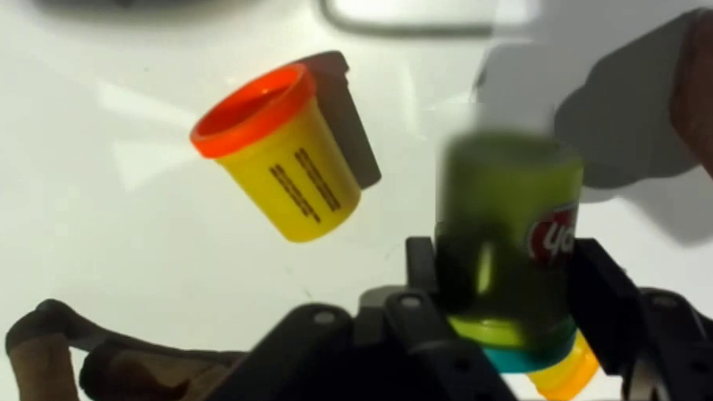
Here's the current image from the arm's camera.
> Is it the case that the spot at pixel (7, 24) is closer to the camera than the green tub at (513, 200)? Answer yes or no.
no
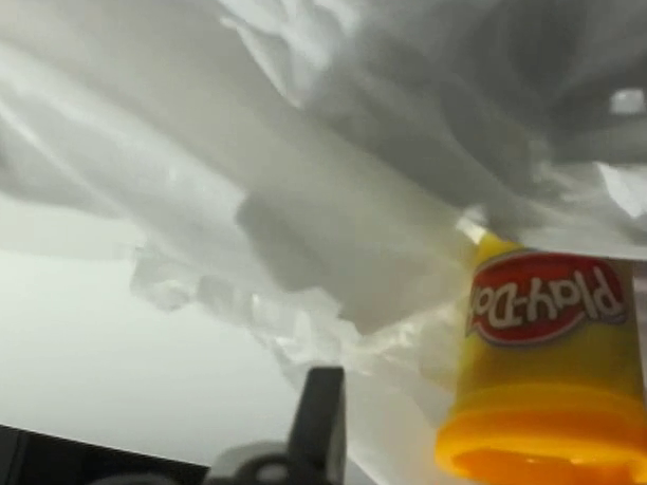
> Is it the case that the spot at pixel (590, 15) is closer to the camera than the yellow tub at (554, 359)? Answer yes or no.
yes
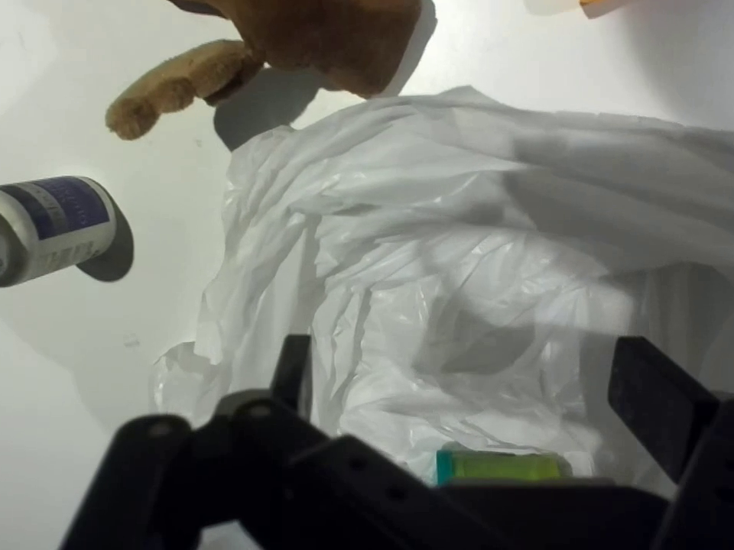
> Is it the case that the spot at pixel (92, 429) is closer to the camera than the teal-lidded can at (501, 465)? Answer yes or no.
no
